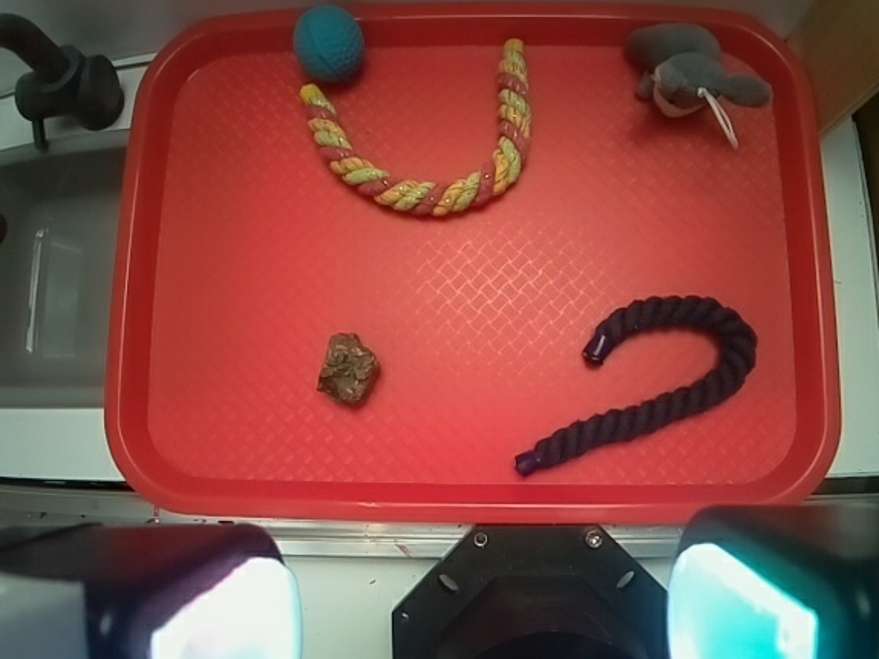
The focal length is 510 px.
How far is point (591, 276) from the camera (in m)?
0.295
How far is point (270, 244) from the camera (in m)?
0.304
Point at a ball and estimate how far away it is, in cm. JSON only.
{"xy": [331, 40], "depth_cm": 28.8}
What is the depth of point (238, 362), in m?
0.299
